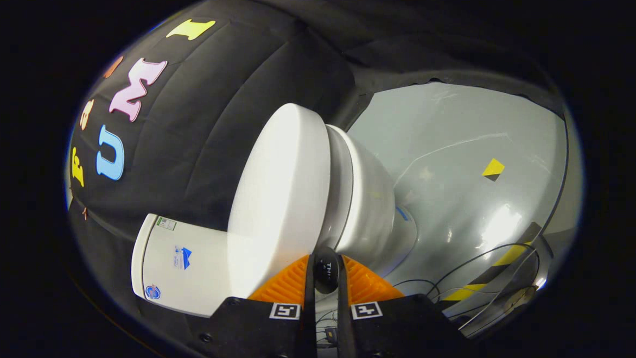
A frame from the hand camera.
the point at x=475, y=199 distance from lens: 23.2 centimeters
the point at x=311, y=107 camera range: 76.0 centimeters
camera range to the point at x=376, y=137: 59.7 centimeters
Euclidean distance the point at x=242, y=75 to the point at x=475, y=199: 86.6 centimeters
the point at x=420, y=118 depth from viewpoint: 45.2 centimeters
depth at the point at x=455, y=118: 33.6 centimeters
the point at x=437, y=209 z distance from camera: 30.0 centimeters
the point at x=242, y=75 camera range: 55.9 centimeters
